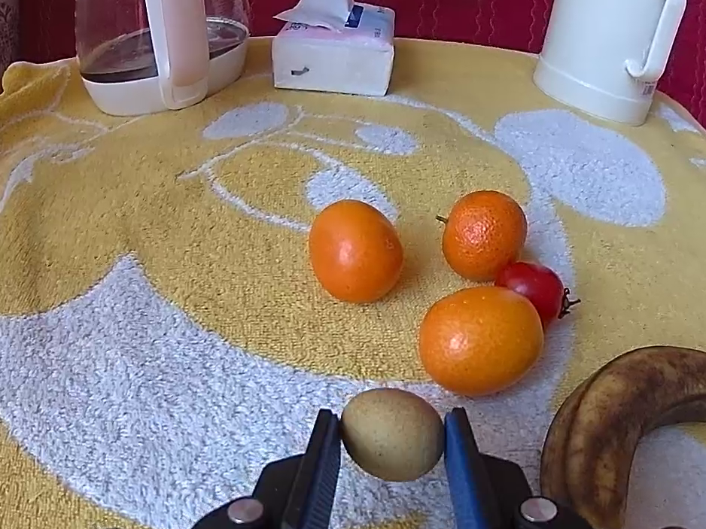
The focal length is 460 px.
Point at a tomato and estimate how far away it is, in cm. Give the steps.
Position in the image: (540, 284)
Opposite edges: (509, 264), (564, 314)
Apparent size = sqrt((564 - 509)^2 + (314 - 264)^2) = 74 px
True size ≈ 3.0 cm
Depth = focal length * true size / apparent size = 460 * 3.0 / 74 = 18.6 cm
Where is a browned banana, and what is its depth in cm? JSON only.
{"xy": [644, 390], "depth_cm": 13.9}
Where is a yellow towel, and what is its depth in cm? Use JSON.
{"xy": [84, 325], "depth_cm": 16.2}
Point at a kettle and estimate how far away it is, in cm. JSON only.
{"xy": [159, 2], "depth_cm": 20.7}
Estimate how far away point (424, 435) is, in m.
0.115
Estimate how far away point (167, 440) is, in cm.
13.7
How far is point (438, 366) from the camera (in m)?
0.147
